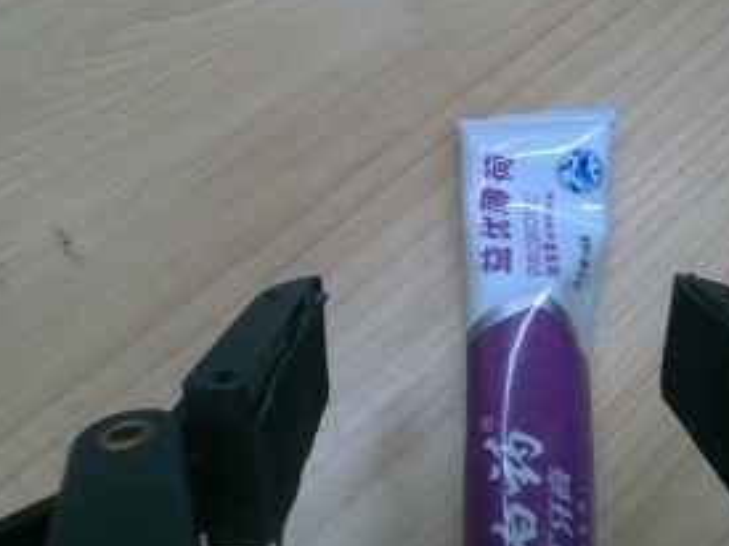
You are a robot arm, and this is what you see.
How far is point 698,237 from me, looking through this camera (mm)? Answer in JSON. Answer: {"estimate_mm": 157}
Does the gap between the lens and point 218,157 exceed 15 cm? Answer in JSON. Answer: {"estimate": true}
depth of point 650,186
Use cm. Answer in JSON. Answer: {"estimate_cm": 16.5}
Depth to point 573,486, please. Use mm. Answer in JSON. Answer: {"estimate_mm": 118}
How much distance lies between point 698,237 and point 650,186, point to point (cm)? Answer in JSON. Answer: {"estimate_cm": 2.1}
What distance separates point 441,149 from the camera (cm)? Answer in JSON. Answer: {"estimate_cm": 18.1}
